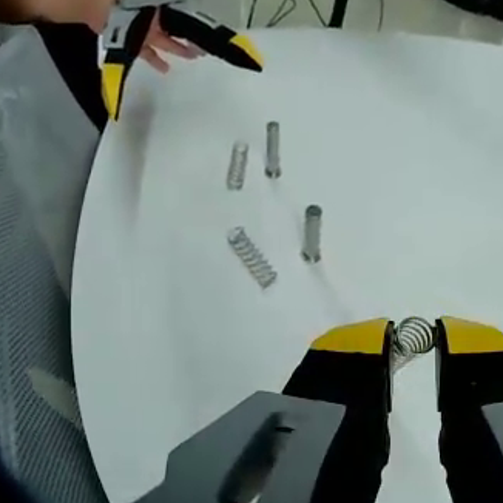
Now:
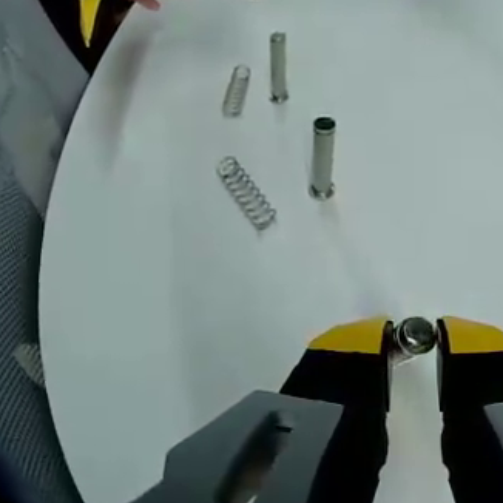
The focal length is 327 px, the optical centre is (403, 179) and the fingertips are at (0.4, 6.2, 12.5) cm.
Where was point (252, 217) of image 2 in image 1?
[257, 277]
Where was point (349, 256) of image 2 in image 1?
[334, 308]
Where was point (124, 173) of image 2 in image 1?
[142, 234]
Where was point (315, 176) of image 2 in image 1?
[306, 245]
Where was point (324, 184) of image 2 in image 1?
[314, 250]
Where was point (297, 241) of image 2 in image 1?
[293, 297]
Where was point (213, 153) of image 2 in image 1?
[220, 222]
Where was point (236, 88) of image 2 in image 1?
[237, 162]
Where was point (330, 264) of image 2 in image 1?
[320, 314]
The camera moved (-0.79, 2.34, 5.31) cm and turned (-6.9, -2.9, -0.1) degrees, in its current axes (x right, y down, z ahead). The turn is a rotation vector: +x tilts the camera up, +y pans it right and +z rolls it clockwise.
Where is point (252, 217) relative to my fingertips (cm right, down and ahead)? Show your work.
In image 1: (257, 277)
Lens distortion: too large to triangulate
Depth by eye ≈ 17.9 cm
Right of the camera ≈ -9.0 cm
Down from the camera ≈ 2.3 cm
From the fingertips = (right, down, depth) − fingertips = (-9.0, 2.3, 17.9) − (0.4, 6.2, 12.5) = (-9.4, -3.9, 5.4) cm
Between the fingers? no
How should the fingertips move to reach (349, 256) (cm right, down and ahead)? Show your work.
In image 1: (334, 308)
Lens distortion: too large to triangulate
Depth by eye ≈ 18.0 cm
Right of the camera ≈ -3.1 cm
Down from the camera ≈ 4.4 cm
From the fingertips = (right, down, depth) − fingertips = (-3.1, 4.4, 18.0) − (0.4, 6.2, 12.5) = (-3.5, -1.8, 5.5) cm
Between the fingers? no
